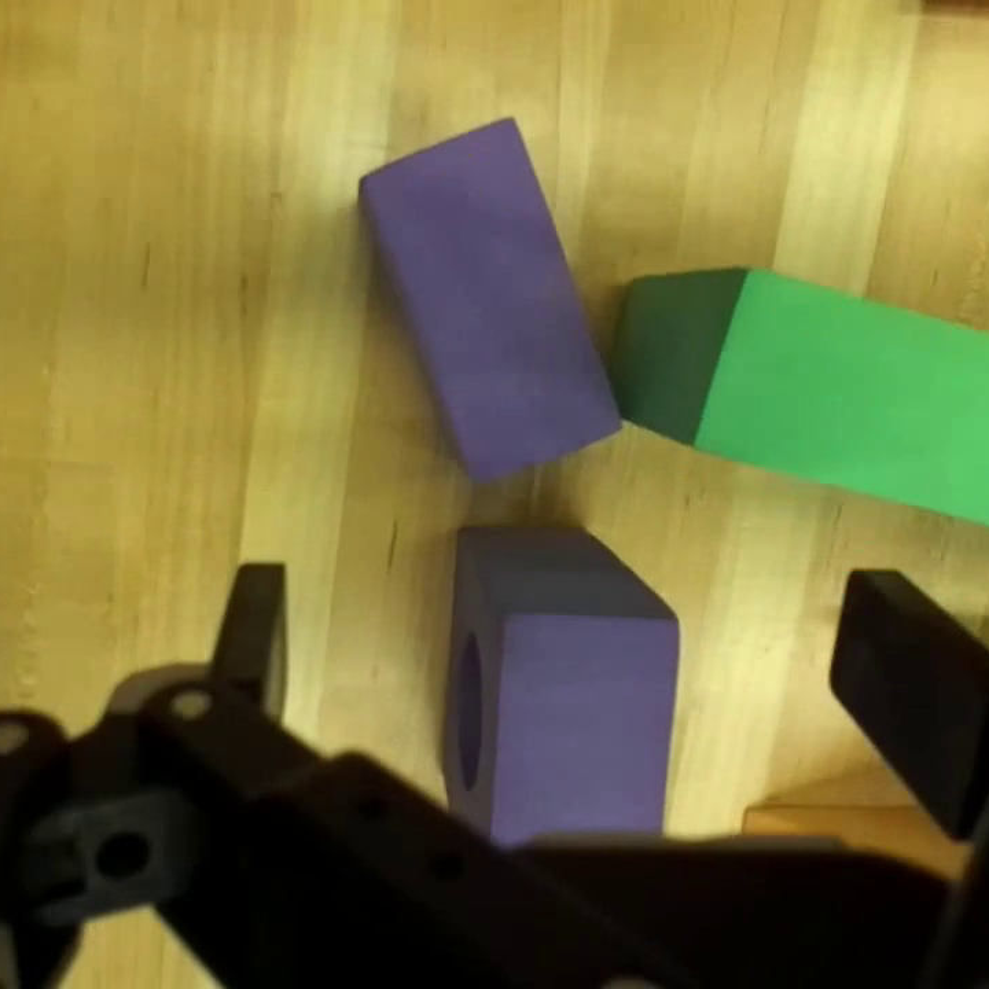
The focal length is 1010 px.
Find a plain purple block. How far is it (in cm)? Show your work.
Position in the image: (456, 210)
Edges: (431, 147), (551, 459)
Size in the image = sqrt((551 - 431)^2 + (459 - 147)^2) = 334 px
Real size ≈ 7.7 cm
Depth = focal length * real size / size in the image = 1010 * 7.7 / 334 = 23.3 cm
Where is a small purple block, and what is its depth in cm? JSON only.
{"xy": [566, 629], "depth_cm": 20.7}
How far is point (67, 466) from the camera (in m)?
0.272
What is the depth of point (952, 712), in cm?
12.9
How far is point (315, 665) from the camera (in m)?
0.287
